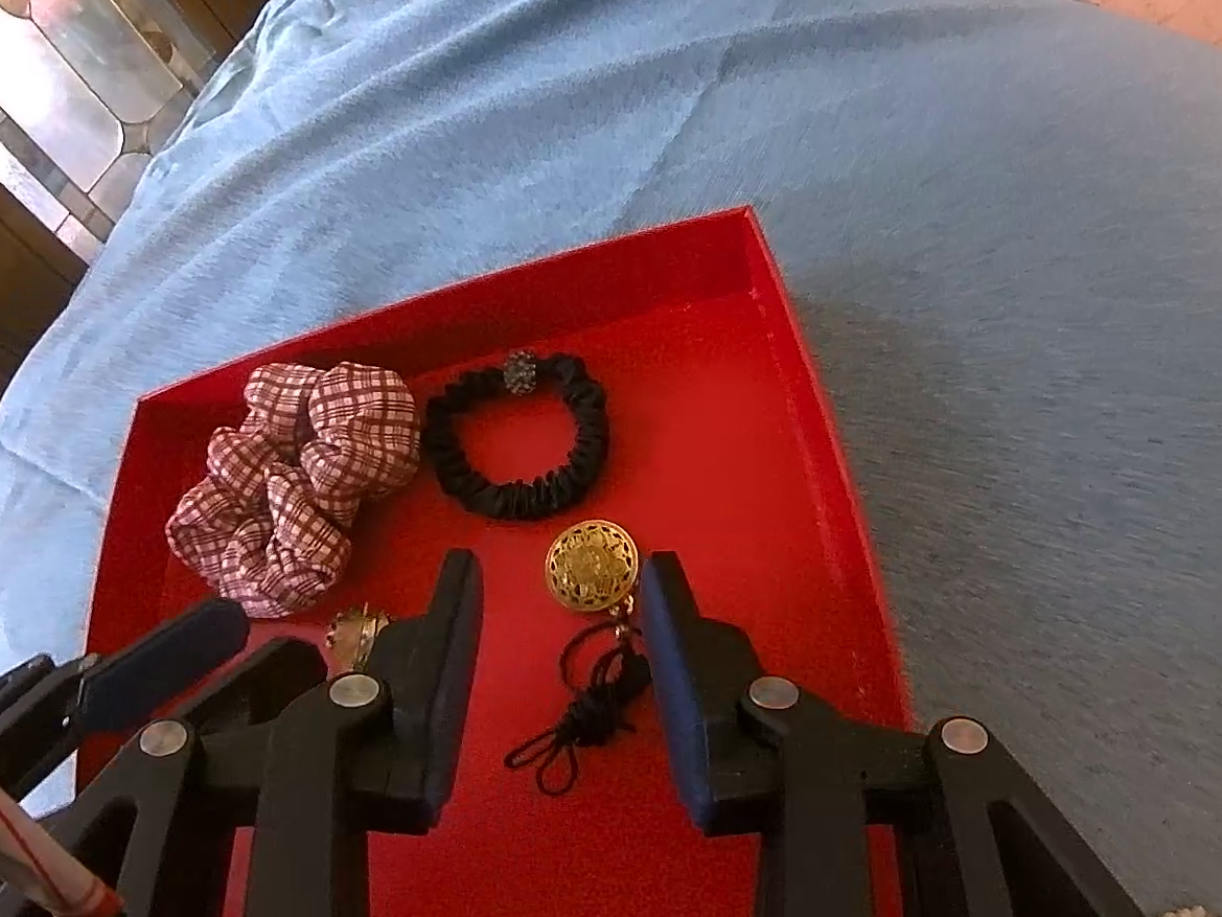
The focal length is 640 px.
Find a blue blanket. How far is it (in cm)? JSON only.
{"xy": [1093, 273], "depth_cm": 15.6}
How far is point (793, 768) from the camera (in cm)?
6.3
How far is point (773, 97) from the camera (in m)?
0.24
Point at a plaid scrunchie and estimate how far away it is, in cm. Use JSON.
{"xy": [321, 442], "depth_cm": 18.0}
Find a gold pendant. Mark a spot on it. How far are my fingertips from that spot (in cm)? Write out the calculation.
Where the fingertips would meet: at (563, 577), depth ≈ 12.9 cm
Gold pendant: at (595, 556), depth ≈ 16.3 cm
Forward = object depth - fingertip depth = 16.3 - 12.9 = 3.4 cm
Right of the fingertips ≈ 0.9 cm
Down from the fingertips ≈ 0.4 cm
Straight-line distance = √(forward² + right² + down²) = √(3.4² + 0.9² + 0.4²) = 3.5 cm
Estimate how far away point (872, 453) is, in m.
0.16
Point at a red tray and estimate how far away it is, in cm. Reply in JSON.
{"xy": [589, 915], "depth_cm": 11.7}
